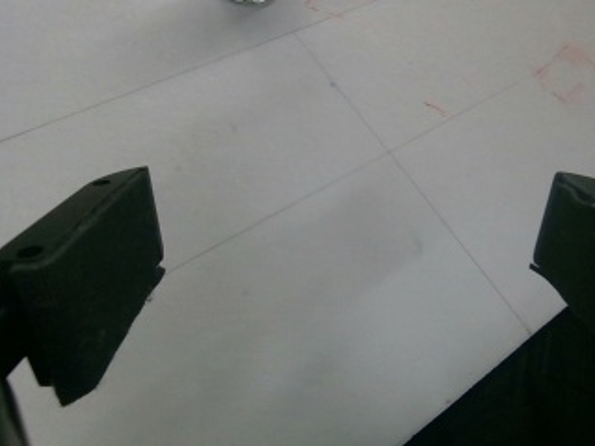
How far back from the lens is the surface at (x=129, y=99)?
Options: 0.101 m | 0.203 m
0.203 m
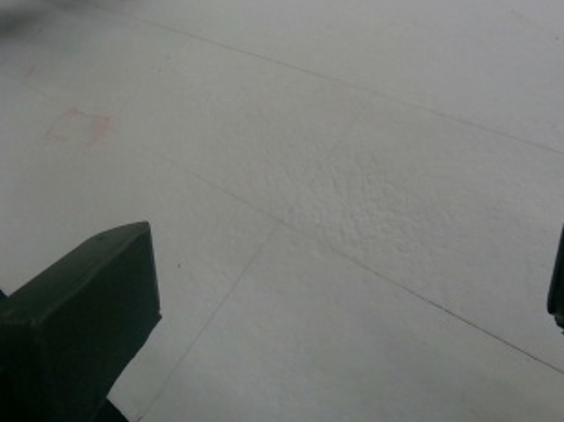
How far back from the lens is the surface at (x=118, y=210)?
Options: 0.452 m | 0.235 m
0.235 m
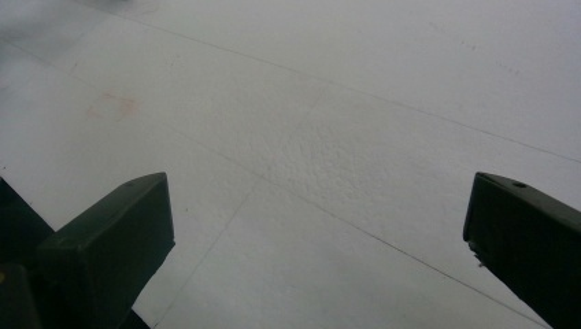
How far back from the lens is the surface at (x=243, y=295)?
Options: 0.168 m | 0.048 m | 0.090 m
0.168 m
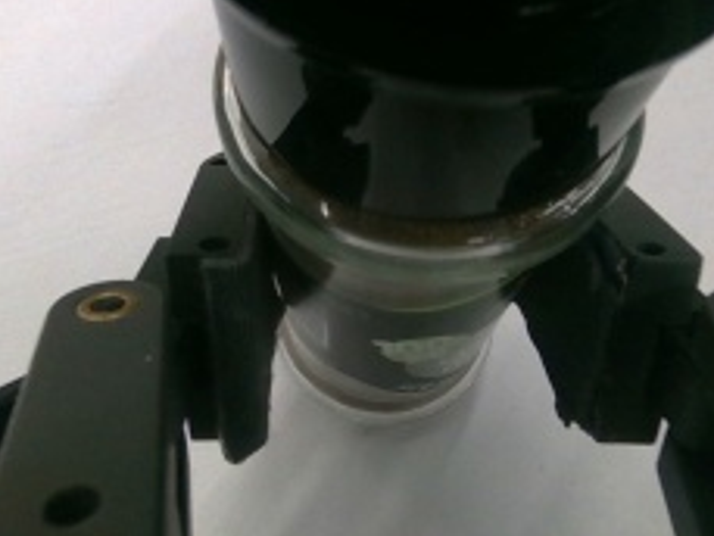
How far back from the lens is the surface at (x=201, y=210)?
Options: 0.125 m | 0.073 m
0.073 m
